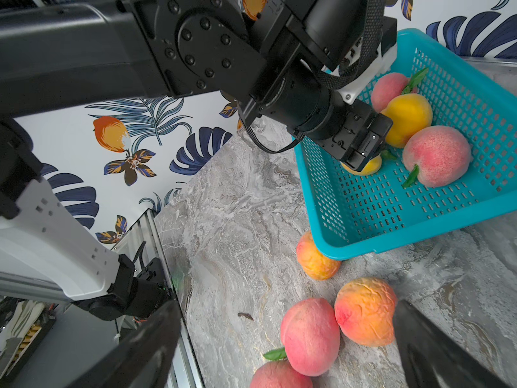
If someone blew on the wrinkled yellow-orange peach at pixel (366, 302) from the side facing away from the middle of the photo, which way would it drift in the image, left or right? Answer: Left
To move the wrinkled yellow-orange peach at pixel (366, 302) off the picture by the shortest route, should it be slid right or left? Answer: Right
